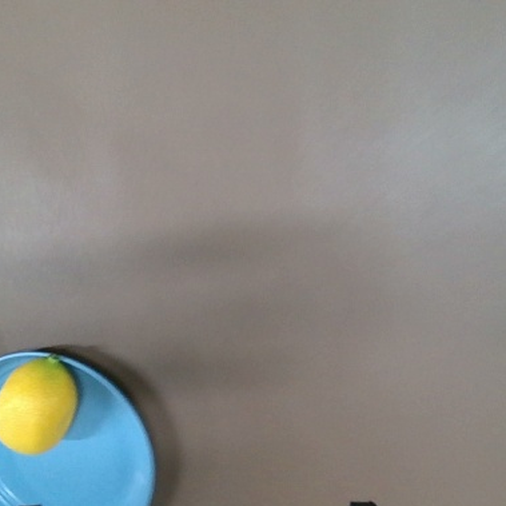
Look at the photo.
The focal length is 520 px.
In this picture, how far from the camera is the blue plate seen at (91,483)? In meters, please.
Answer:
0.480 meters.
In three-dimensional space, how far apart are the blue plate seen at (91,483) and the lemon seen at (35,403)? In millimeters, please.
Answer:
109 millimeters.
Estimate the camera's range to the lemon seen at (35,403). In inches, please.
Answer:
16.4 inches.
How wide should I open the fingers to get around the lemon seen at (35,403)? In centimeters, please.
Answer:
6.2 centimeters.
